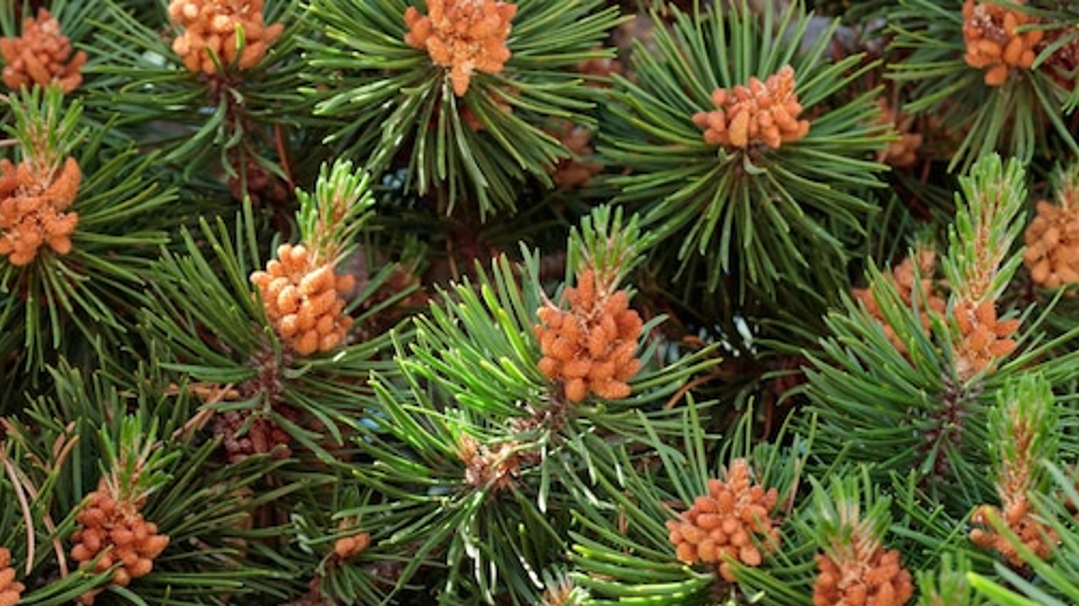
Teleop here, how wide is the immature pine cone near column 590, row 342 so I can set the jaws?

Around 2.3cm across.

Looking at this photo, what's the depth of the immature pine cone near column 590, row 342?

The immature pine cone near column 590, row 342 sits about 66.1cm away.

